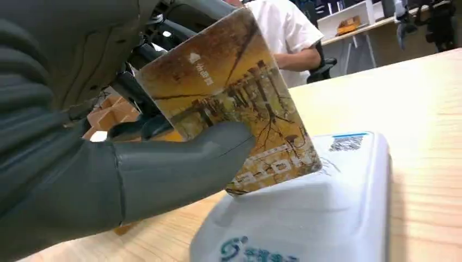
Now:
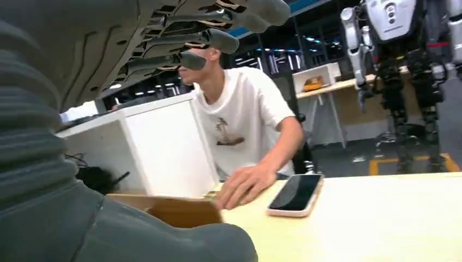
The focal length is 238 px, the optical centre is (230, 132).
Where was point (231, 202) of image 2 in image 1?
hidden
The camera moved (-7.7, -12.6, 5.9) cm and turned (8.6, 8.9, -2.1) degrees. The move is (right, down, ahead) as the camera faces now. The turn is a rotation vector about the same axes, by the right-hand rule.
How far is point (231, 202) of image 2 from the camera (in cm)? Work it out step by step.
In image 1: hidden, so can't triangulate
Depth by eye ≈ 48.2 cm
